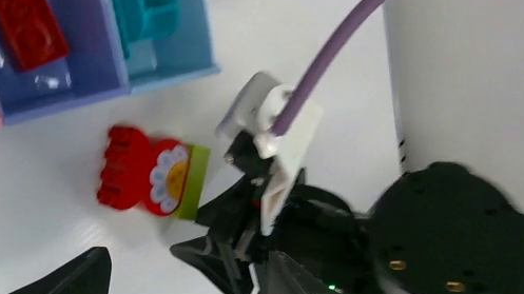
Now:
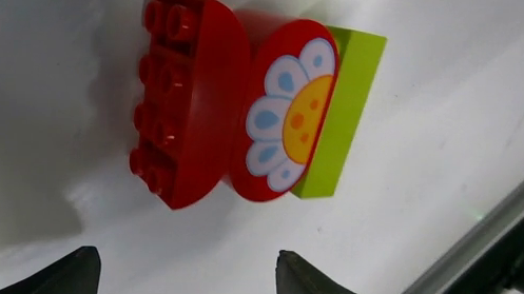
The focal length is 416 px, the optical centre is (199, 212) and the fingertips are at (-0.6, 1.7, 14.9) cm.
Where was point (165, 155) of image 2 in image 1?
[115, 187]
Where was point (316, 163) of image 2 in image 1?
[184, 201]
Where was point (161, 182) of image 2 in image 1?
[112, 199]
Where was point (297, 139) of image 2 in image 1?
[174, 188]
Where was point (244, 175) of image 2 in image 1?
[149, 201]
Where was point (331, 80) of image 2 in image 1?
[187, 163]
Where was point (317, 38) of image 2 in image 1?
[179, 145]
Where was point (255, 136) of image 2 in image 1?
[154, 183]
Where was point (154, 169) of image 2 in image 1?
[109, 193]
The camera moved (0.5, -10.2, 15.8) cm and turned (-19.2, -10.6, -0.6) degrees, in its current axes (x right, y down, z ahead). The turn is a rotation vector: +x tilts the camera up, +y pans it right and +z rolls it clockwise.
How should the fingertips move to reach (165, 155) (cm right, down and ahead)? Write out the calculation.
Match in image 1: (115, 187)
Lens distortion: small
Corrected for the turn = (115, 187) rotated by (19.2, 10.6, 0.6) degrees = (191, 40)
Shift in y = 40 - 155 = -115 px
Pixels from centre = 40 - 212 = -172 px
Depth = (focal length × move down - pixels from centre × move ahead) / shift = (416 × (-10.2) - (-172) × 15.8) / (-115) = (-4243.2 - (-2717.6)) / (-115) = -1525.6 / (-115) = 13.3 cm
Right of the camera = (x - centre x) × depth / focal length = (165 - 199) × 13.3 / 416 = -1.1 cm
Down from the camera = (y - centre y) × depth / focal length = (155 - 212) × 13.3 / 416 = -1.8 cm
Offset = (right, down, depth) - fingertips = (-1.1, -1.8, 13.3) - (-0.6, 1.7, 14.9) = (-0.5, -3.5, -1.6) cm
Is that point where the fingertips would close? no
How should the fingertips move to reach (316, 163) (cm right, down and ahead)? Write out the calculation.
Match in image 1: (184, 201)
Lens distortion: small
Corrected for the turn = (184, 201) rotated by (19.2, 10.6, 0.6) degrees = (265, 54)
Shift in y = 54 - 163 = -109 px
Pixels from centre = 54 - 212 = -158 px
Depth = (focal length × move down - pixels from centre × move ahead) / shift = (416 × (-10.2) - (-158) × 15.8) / (-109) = (-4243.2 - (-2496.4)) / (-109) = -1746.8 / (-109) = 16.0 cm
Right of the camera = (x - centre x) × depth / focal length = (316 - 199) × 16.0 / 416 = 4.5 cm
Down from the camera = (y - centre y) × depth / focal length = (163 - 212) × 16.0 / 416 = -1.9 cm
Offset = (right, down, depth) - fingertips = (4.5, -1.9, 16.0) - (-0.6, 1.7, 14.9) = (5.1, -3.6, 1.1) cm
Is that point where the fingertips would close? no
